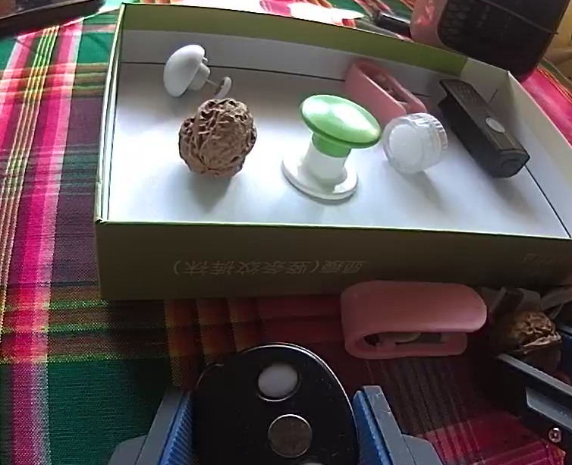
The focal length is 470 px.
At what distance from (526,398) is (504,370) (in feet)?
0.048

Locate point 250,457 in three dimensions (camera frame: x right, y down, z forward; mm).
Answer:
(-9, 55, 105)

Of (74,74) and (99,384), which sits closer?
(99,384)

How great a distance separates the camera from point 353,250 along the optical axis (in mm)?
138

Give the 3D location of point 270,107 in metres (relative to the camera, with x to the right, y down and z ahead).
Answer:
(-0.007, -0.061, 0.224)

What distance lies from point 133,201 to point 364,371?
100 millimetres

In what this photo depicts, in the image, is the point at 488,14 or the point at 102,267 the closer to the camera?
the point at 102,267

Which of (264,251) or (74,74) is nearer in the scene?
(264,251)

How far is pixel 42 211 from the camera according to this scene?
0.152 metres

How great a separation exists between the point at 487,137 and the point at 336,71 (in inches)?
3.58

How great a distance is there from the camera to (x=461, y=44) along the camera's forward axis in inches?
12.60

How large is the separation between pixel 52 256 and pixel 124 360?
4.6 cm

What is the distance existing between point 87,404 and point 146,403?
17mm

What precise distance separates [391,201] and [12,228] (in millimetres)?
154

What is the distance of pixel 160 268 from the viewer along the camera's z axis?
0.126m

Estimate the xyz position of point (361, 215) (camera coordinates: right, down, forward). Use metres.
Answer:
(0.031, -0.007, 0.190)

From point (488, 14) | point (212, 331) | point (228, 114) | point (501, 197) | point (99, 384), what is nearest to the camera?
point (99, 384)

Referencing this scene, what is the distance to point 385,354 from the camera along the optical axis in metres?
0.148

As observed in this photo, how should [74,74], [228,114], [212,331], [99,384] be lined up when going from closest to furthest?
1. [99,384]
2. [212,331]
3. [228,114]
4. [74,74]

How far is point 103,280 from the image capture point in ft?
0.410

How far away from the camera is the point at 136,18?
204 millimetres

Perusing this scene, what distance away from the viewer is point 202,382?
0.372 ft

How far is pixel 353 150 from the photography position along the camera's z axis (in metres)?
0.218
